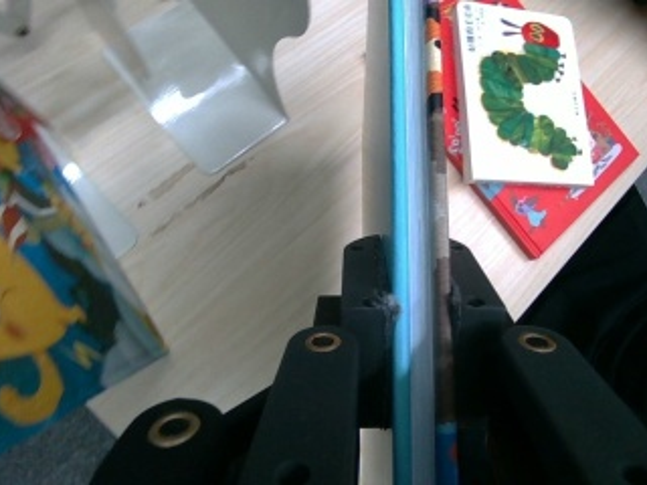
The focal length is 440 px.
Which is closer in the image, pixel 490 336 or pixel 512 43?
pixel 490 336

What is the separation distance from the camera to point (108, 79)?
1.188 ft

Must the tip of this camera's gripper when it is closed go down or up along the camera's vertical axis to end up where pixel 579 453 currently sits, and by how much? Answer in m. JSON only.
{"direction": "down", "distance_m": 0.016}

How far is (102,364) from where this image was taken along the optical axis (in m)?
0.268

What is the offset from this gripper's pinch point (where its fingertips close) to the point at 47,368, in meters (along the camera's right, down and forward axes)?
(-0.158, 0.056, 0.121)

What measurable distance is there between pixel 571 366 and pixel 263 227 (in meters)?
0.315

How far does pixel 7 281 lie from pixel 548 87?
446 millimetres

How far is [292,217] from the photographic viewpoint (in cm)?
36.9

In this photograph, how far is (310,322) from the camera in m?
0.357

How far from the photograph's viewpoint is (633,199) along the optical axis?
539mm

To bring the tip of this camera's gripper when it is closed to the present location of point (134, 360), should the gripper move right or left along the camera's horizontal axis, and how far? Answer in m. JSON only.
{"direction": "left", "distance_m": 0.142}

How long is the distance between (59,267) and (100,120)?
135 millimetres

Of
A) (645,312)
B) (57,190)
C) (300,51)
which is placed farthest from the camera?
(645,312)

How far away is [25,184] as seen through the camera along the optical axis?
0.963ft

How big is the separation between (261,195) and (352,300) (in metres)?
0.296

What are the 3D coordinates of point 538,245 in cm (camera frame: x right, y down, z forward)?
(20.0, 0.3, 39.0)

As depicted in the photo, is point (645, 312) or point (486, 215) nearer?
point (486, 215)

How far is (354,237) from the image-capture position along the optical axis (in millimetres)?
375

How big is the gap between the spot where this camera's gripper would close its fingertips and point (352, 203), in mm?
269

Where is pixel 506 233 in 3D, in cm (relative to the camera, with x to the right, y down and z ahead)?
(17.2, -0.9, 39.8)

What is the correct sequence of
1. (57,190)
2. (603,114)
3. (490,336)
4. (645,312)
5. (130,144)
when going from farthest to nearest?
(645,312), (603,114), (130,144), (57,190), (490,336)

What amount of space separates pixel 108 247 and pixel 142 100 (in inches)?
4.76

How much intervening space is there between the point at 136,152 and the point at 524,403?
1.170 feet

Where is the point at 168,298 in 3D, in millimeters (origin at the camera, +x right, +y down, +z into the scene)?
(-116, 42, 344)

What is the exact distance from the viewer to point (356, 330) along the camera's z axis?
0.078 m

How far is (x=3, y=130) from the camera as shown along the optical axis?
0.305m

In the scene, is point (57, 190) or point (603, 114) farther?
point (603, 114)
